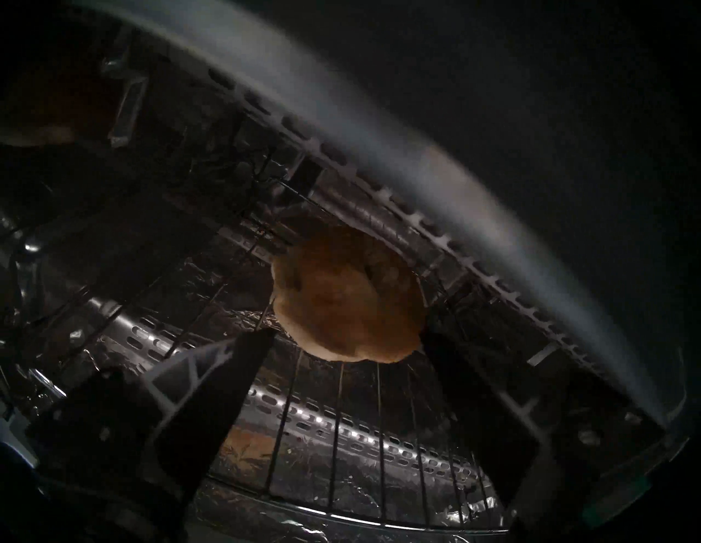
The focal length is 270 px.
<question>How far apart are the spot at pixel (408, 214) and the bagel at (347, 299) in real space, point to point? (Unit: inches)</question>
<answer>Approximately 2.4in.</answer>
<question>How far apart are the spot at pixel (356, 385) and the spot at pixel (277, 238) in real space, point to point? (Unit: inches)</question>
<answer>Approximately 7.2in.</answer>
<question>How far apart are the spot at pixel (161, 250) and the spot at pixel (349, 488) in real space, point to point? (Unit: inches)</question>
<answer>Approximately 8.1in.</answer>
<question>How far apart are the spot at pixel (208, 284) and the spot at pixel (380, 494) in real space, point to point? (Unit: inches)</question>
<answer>Approximately 8.1in.</answer>
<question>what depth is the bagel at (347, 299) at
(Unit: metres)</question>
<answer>Looks like 0.136m.</answer>
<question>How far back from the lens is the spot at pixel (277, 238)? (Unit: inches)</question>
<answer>It's about 12.0in away.</answer>
